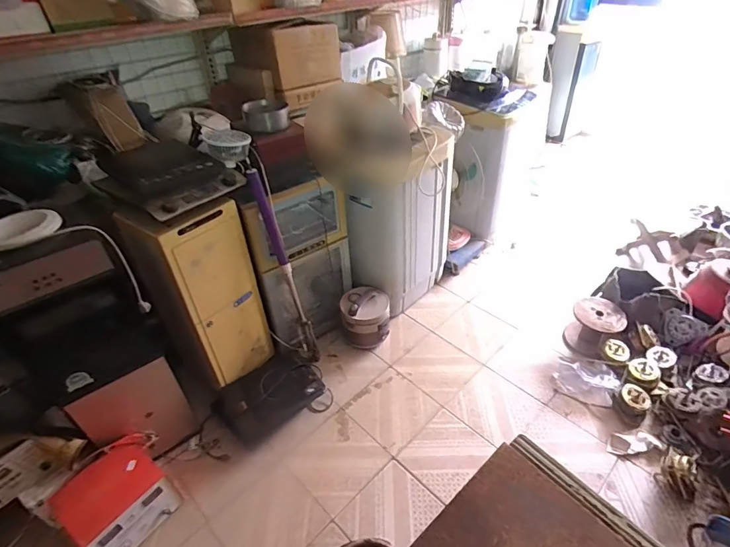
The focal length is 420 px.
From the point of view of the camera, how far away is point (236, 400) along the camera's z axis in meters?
1.569

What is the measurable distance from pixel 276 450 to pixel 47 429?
2.254 feet

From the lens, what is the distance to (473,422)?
5.262 feet

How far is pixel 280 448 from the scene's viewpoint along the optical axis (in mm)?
1530

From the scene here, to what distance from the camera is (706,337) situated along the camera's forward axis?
66.64 inches

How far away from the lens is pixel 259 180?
1314 millimetres

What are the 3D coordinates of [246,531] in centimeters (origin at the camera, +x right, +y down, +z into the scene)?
(-37.1, 81.9, 134.1)

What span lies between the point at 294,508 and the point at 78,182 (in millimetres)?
1179

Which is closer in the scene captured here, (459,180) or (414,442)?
(414,442)

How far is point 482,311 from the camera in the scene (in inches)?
81.54

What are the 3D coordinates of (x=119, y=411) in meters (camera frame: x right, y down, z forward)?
(-0.752, 0.424, 1.315)

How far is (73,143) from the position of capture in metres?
1.099

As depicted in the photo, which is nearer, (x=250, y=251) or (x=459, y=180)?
(x=250, y=251)

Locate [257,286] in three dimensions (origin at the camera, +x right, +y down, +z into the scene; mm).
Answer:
(-388, 47, 1539)

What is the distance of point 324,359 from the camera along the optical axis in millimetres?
1830

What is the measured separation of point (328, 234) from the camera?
5.324 ft

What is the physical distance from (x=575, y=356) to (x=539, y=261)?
2.309 feet

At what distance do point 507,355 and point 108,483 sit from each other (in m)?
1.547

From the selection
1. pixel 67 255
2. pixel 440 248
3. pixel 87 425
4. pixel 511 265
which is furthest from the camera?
pixel 511 265

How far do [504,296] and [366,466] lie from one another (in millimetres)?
1132

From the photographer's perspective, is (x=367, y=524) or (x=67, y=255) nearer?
(x=67, y=255)

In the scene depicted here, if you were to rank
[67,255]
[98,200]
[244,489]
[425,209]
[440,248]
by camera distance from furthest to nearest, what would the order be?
[440,248] > [425,209] > [244,489] > [98,200] > [67,255]

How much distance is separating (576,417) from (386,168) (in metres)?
1.215
